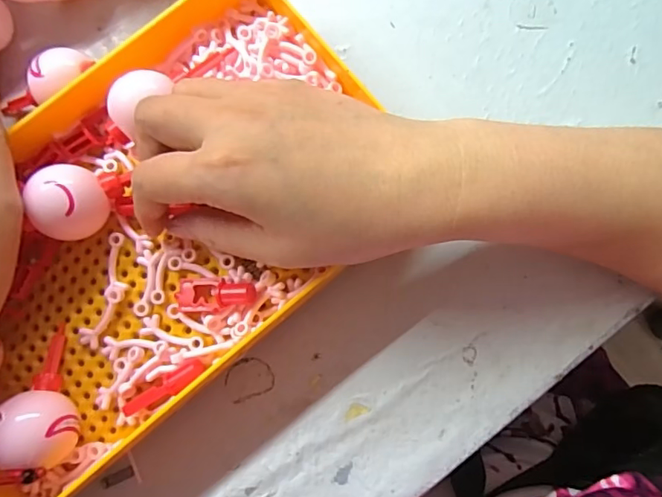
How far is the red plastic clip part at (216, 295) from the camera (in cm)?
24.0
